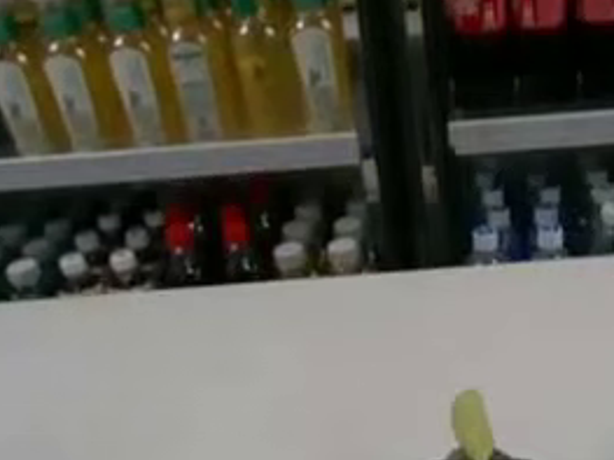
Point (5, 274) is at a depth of 111 cm.
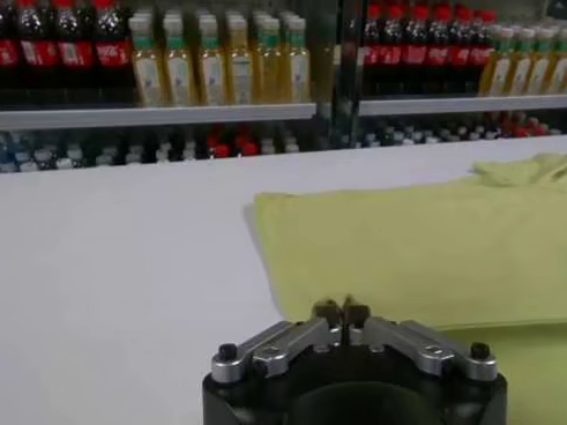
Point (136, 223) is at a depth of 37 cm.
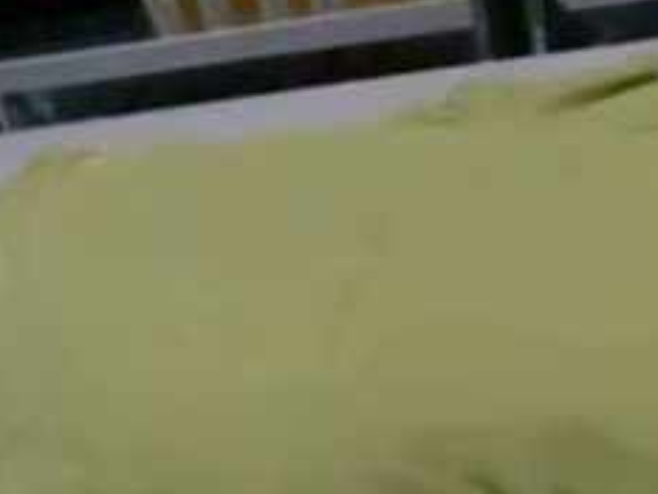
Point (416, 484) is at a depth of 31 cm.
